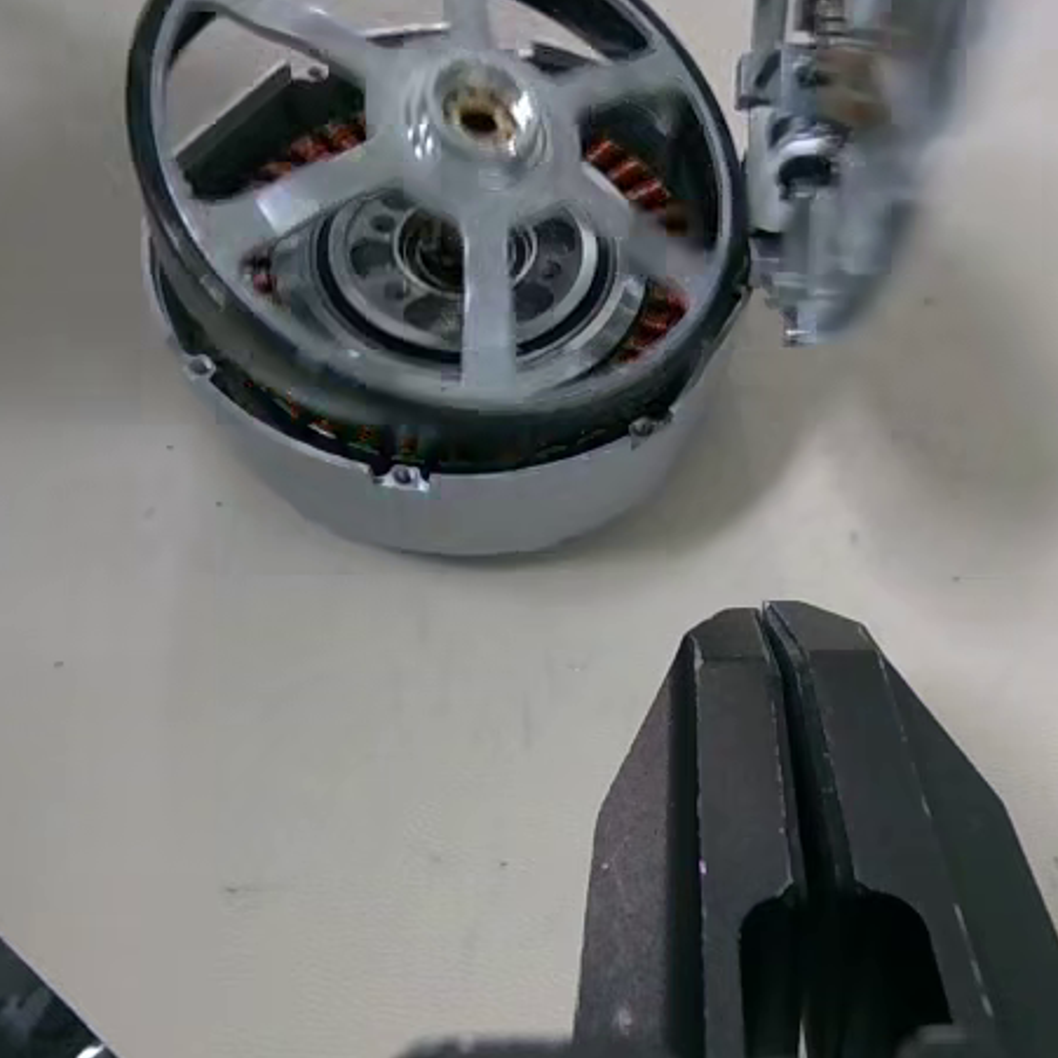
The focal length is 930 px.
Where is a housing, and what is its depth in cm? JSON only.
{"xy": [470, 479], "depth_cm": 13.0}
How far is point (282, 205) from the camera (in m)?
0.122
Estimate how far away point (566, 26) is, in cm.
14.9
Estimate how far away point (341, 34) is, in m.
0.127
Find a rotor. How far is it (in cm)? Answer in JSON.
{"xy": [444, 163], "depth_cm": 12.5}
